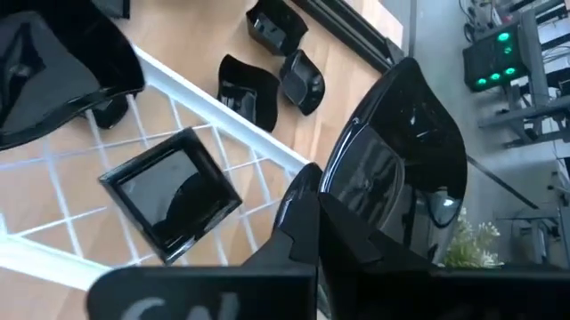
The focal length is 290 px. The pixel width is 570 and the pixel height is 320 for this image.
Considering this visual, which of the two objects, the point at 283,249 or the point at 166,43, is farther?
the point at 166,43

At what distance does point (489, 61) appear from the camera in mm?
2903

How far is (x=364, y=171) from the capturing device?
0.13m

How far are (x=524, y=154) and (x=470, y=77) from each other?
1.41 metres

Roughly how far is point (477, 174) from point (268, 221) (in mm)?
3021

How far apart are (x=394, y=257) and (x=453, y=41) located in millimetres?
3750

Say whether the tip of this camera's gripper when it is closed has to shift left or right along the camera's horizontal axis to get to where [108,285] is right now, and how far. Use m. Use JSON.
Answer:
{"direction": "left", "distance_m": 0.031}

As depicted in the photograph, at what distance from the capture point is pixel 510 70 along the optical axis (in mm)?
2772

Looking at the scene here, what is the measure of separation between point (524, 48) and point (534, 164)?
5.733ft

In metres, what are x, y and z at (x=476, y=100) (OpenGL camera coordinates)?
(2.070, 0.629, -3.084)

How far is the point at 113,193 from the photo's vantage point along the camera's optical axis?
0.16 m

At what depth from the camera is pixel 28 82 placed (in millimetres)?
148

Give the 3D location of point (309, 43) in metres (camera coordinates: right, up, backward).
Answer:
(0.045, 0.207, -0.513)

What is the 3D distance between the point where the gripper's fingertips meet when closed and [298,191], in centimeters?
10.0

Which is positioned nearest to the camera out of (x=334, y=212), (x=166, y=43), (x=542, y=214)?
(x=334, y=212)

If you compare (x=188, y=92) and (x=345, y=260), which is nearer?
(x=345, y=260)

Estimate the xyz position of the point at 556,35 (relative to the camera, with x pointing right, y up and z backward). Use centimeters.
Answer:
(279.6, 127.9, -295.7)

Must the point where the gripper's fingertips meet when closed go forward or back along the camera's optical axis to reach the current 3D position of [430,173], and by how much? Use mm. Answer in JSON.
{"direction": "forward", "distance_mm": 31}

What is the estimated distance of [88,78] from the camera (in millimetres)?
164

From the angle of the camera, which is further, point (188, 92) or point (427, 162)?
point (188, 92)

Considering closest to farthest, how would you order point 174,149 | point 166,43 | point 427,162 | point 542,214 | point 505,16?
1. point 427,162
2. point 174,149
3. point 166,43
4. point 542,214
5. point 505,16

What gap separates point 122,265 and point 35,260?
16.1cm

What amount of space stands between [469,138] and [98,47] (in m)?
3.26

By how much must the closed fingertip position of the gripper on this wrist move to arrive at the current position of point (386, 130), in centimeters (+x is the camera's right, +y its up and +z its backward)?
(3.5, 3.2, -2.2)

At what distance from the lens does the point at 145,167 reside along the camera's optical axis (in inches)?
6.90

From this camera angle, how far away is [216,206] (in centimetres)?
19.4

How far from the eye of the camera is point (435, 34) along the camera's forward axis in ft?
9.36
